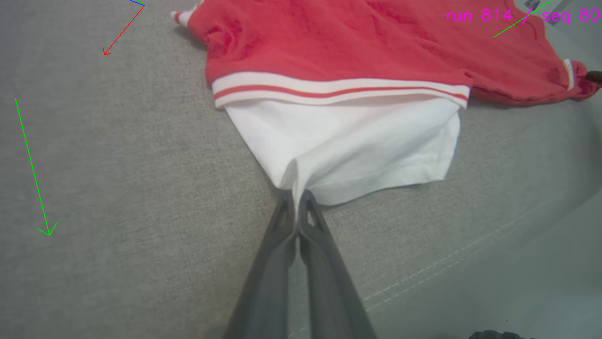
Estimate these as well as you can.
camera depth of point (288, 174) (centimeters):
11.1
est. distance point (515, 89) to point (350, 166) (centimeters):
19.2
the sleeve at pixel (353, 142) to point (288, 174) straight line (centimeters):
3.6
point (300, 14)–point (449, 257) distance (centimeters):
18.6
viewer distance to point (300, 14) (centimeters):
15.5
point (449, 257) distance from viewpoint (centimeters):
14.1
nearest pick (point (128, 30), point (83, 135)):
point (83, 135)
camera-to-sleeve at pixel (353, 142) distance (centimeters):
11.4
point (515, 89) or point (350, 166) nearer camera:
point (350, 166)
